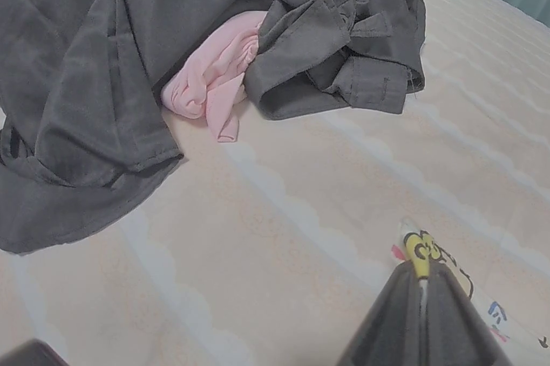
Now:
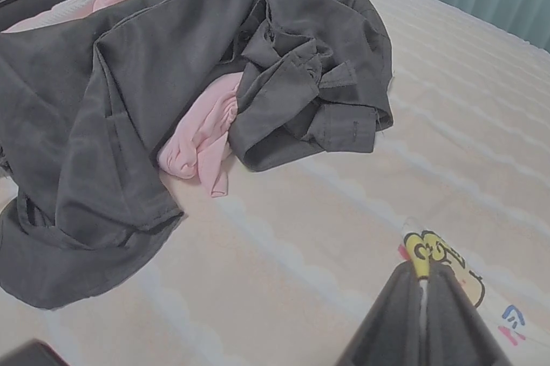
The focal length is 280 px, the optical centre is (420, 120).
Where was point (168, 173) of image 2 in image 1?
[172, 110]
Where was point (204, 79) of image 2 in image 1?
[224, 12]
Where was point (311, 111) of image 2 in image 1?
[338, 61]
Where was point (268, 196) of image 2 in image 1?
[283, 147]
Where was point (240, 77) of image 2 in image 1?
[264, 15]
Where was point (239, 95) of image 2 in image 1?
[261, 33]
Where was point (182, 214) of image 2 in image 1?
[181, 157]
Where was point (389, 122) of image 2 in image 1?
[420, 85]
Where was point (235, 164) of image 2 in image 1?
[249, 109]
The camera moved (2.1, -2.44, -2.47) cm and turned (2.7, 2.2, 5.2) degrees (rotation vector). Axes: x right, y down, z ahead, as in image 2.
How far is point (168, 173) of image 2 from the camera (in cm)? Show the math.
Match in image 1: (172, 110)
Lens distortion: too large to triangulate
Depth by eye ≈ 16.7 cm
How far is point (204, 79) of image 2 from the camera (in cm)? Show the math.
Match in image 1: (224, 12)
Lens distortion: too large to triangulate
Depth by eye ≈ 19.3 cm
